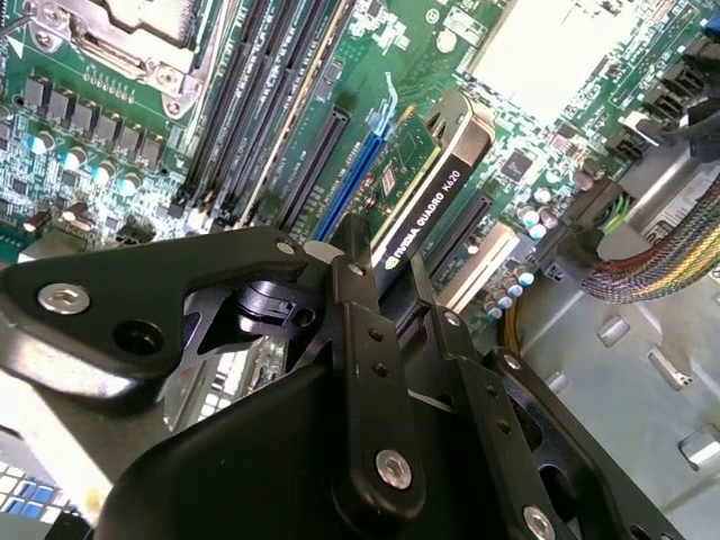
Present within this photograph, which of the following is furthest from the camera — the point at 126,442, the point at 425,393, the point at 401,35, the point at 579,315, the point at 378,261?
the point at 579,315

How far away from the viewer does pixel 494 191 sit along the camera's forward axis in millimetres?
223

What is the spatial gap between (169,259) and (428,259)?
0.567 feet

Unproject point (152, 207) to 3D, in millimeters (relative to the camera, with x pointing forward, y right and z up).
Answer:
(226, -105, 31)

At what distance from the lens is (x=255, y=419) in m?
0.068

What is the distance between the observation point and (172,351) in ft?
0.219

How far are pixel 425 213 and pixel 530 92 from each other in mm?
106

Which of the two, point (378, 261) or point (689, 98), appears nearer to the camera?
point (378, 261)

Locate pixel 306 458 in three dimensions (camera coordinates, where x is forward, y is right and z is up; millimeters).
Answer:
(67, -8, -28)

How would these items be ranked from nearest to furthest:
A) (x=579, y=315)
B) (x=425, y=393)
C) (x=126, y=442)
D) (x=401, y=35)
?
1. (x=126, y=442)
2. (x=425, y=393)
3. (x=401, y=35)
4. (x=579, y=315)

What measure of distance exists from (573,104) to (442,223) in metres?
0.081

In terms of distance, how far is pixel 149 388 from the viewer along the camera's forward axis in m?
0.063

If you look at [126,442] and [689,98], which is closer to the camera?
[126,442]

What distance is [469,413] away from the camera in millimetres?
84

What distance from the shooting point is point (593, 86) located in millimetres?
198

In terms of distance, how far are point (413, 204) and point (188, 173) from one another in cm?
13.0

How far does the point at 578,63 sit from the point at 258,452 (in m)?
0.200

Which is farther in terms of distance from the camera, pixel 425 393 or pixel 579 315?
pixel 579 315

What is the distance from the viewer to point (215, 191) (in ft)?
0.711

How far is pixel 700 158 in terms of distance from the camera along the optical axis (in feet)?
0.601

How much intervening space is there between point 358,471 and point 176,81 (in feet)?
0.615

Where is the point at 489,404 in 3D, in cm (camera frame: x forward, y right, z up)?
(8.8, 2.6, -2.7)

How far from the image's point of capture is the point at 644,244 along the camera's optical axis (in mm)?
199
